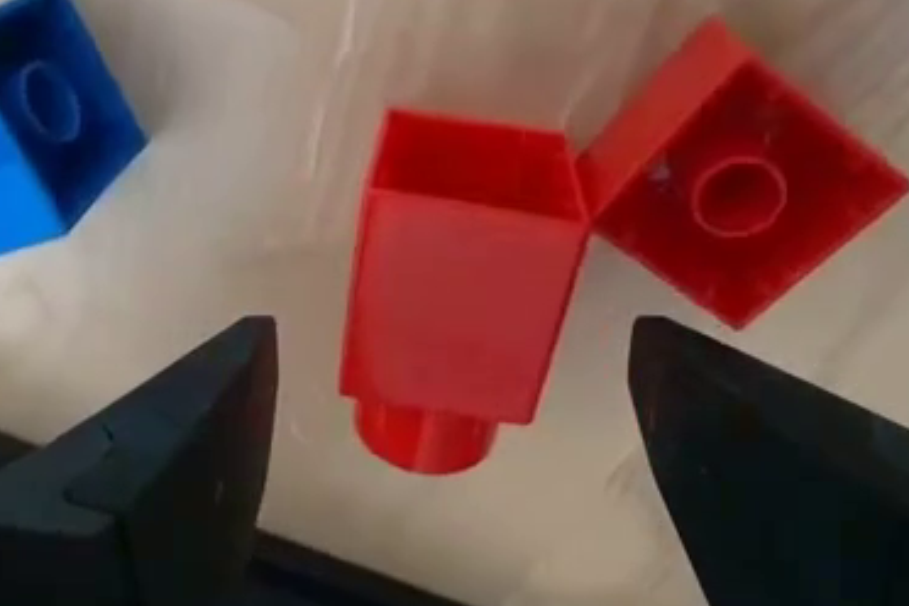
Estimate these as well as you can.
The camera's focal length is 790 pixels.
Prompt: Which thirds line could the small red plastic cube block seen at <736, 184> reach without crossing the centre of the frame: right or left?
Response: right

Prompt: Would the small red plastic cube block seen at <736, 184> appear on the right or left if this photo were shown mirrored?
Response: left

